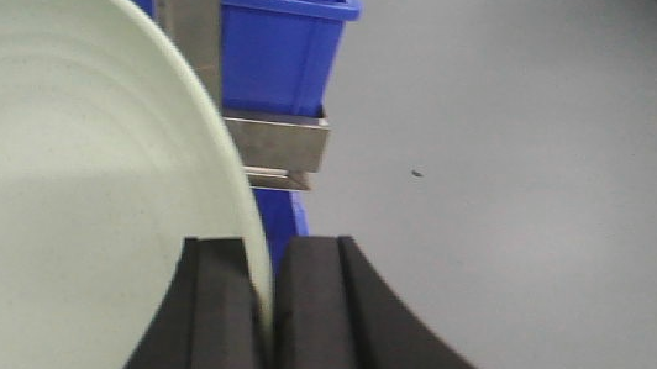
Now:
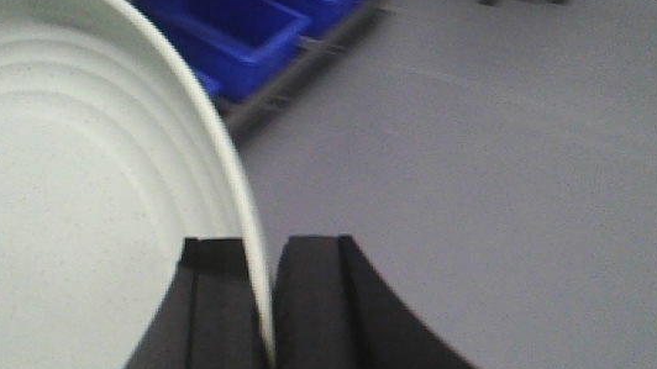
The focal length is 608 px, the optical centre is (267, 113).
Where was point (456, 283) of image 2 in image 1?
[445, 225]
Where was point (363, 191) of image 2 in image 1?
[365, 150]
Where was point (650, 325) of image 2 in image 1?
[620, 264]
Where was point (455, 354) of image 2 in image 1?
on the gripper
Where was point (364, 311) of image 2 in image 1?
on the gripper
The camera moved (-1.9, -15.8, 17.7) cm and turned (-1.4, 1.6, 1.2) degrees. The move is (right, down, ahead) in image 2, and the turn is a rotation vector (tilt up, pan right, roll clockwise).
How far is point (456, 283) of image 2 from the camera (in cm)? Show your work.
Match in image 1: (445, 225)
Lens distortion: small
With the camera's turn undone = (445, 225) rotated by (1.4, -1.6, -1.2) degrees = (428, 205)
Disparity in y = 205 - 283 = -78 px
Pixels from centre = 205 - 113 = 92 px
Depth = (focal length · move down - pixels from centre · move ahead) / disparity = (608 · (-15.8) - 92 · 17.7) / (-78) = (-9606.4 - 1628.4) / (-78) = -11234.8 / (-78) = 144.0 cm
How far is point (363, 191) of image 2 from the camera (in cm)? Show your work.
Match in image 1: (365, 150)
Lens distortion: small
With the camera's turn undone = (365, 150) rotated by (1.4, -1.6, -1.2) degrees = (348, 133)
Disparity in y = 133 - 191 = -58 px
Pixels from centre = 133 - 113 = 20 px
Depth = (focal length · move down - pixels from centre · move ahead) / disparity = (608 · (-15.8) - 20 · 17.7) / (-58) = (-9606.4 - 354) / (-58) = -9960.4 / (-58) = 171.7 cm
